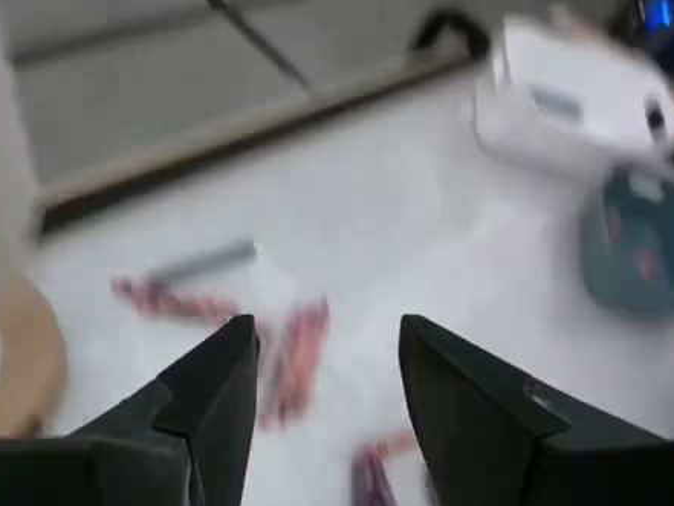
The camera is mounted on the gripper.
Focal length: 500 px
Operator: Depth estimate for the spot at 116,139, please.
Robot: around 141.2 centimeters
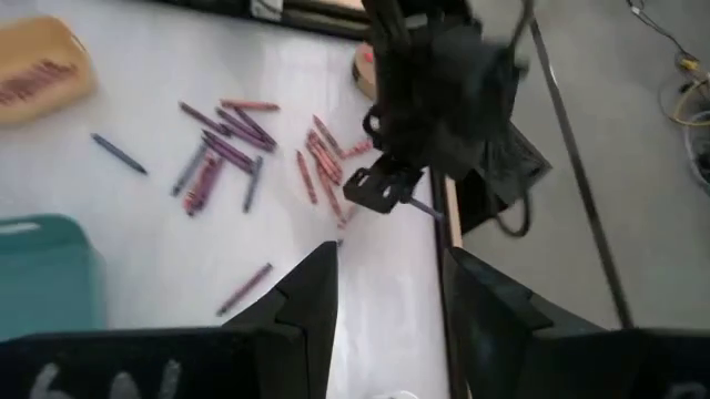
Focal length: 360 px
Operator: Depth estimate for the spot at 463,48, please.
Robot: around 28.7 centimeters
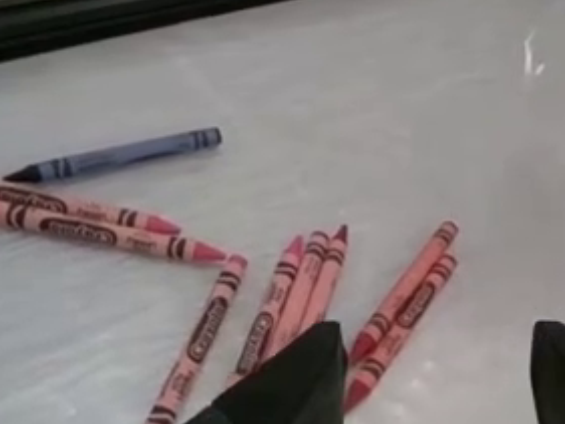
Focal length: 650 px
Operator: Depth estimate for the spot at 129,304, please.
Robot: around 24.8 centimeters
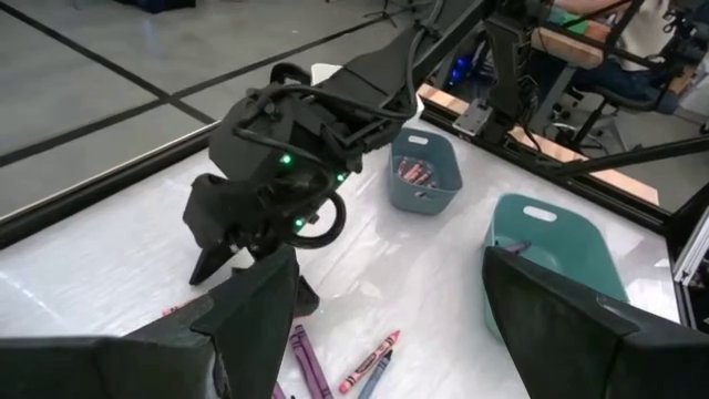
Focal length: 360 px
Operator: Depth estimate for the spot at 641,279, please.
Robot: around 57.4 centimeters
